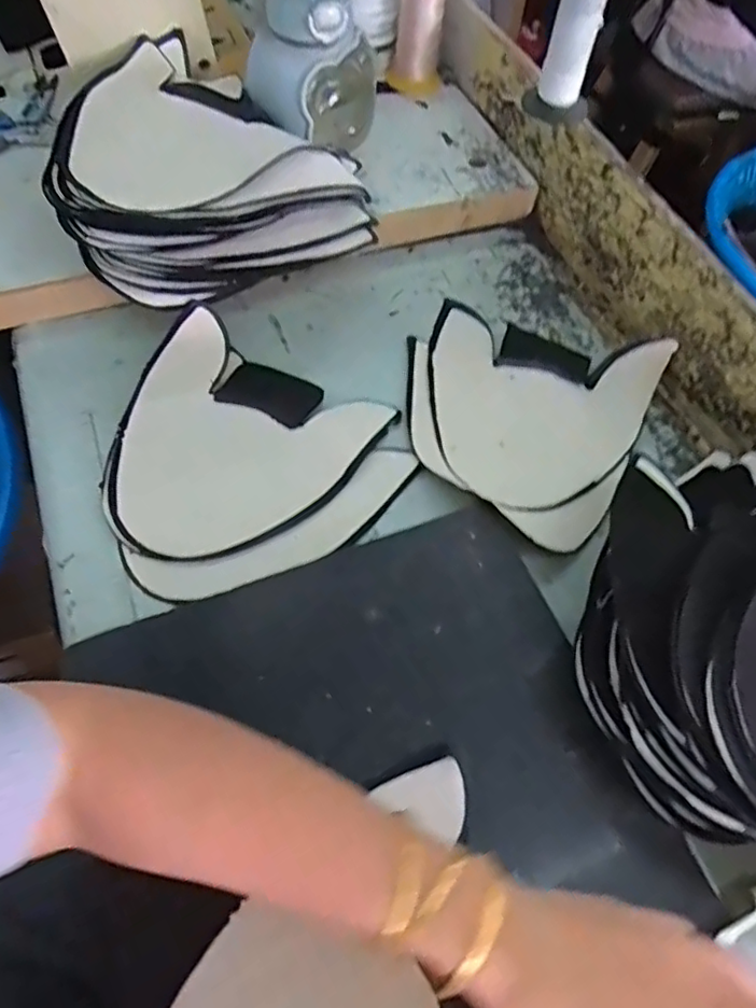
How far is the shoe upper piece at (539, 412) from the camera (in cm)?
54.0
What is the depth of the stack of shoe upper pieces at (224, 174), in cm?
56.1
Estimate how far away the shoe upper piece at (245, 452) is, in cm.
49.0
